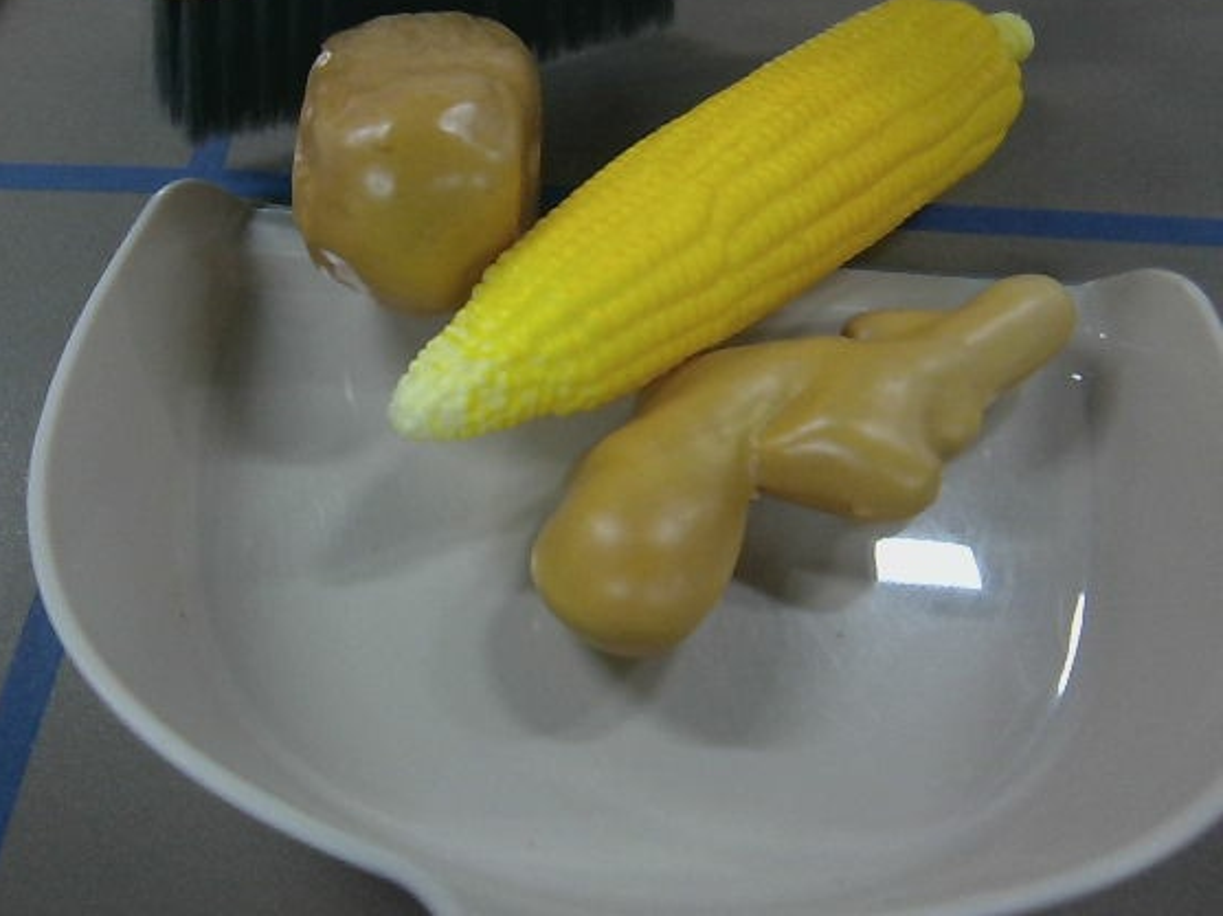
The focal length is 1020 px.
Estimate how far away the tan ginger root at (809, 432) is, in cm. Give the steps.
True span ≈ 12.4 cm
Endpoints: (537, 581), (1065, 294)
Span in pixels = √((1065 - 537)² + (581 - 294)²) = 601 px
Depth = focal length × true span / span in pixels = 1020 × 12.4 / 601 = 21.0 cm
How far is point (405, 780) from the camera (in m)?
0.193
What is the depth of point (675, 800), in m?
0.190
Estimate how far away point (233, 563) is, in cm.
21.8
